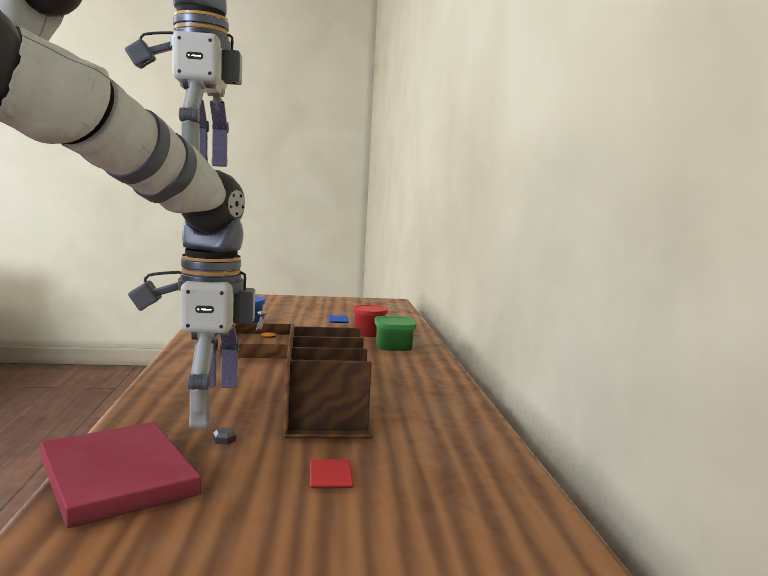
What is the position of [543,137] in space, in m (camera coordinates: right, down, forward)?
(0.217, -0.205, 0.836)

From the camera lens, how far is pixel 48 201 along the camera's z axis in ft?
10.590

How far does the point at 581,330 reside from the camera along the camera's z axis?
2.298 feet

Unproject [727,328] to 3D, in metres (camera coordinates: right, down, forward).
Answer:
(0.256, 0.030, 0.457)

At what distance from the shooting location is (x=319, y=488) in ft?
2.071

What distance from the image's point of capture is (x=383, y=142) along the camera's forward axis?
108.05 inches

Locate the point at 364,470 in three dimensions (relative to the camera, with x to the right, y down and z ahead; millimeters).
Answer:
(-22, 201, 676)

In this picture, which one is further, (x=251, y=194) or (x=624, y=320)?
(x=251, y=194)

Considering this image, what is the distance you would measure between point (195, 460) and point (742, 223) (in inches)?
22.63

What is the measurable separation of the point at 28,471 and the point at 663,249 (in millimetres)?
2310

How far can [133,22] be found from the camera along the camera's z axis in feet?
10.266

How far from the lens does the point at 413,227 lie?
6.126ft

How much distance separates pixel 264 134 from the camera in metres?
3.295

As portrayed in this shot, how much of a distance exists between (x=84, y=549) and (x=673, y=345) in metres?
0.523

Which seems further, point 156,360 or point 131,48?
point 156,360

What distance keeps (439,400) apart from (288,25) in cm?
283.4

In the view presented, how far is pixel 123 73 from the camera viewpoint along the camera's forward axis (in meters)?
3.164

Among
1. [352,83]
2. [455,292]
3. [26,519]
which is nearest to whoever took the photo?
[26,519]

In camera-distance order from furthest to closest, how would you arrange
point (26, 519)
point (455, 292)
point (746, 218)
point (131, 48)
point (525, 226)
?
point (455, 292)
point (525, 226)
point (131, 48)
point (26, 519)
point (746, 218)

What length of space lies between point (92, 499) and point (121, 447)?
110mm

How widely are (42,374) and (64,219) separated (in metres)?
0.819

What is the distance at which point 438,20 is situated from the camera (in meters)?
1.591
